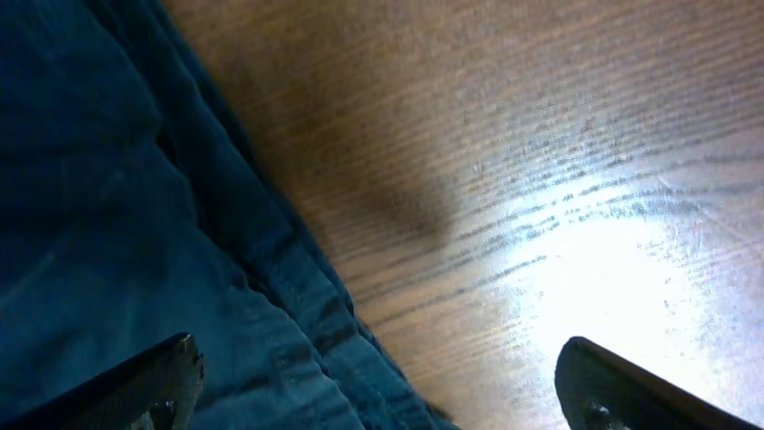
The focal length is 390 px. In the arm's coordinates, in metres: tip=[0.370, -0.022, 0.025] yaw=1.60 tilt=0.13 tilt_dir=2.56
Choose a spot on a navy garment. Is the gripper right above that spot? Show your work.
Navy garment: pixel (158, 245)
Where the gripper would land: (371, 286)
Gap right in the image ≈ -0.065 m
Gap up in the image ≈ 0.017 m
Image right, in the arm's axes = (cos(yaw), sin(yaw)) = (cos(1.60), sin(1.60)) = (-0.029, 1.000)
Image up, in the arm's axes = (-sin(yaw), cos(yaw)) = (-1.000, -0.029)
Move = gap right * image right + gap up * image up = -0.065 * (-0.029, 1.000) + 0.017 * (-1.000, -0.029) = (-0.015, -0.065) m
Goal = tip + move = (0.370, -0.022) + (-0.015, -0.065) = (0.355, -0.087) m
Distance to move = sqrt((-0.015)^2 + (-0.065)^2) = 0.067 m
Lined up (within 0.02 m)? 0.067 >= 0.02, so no
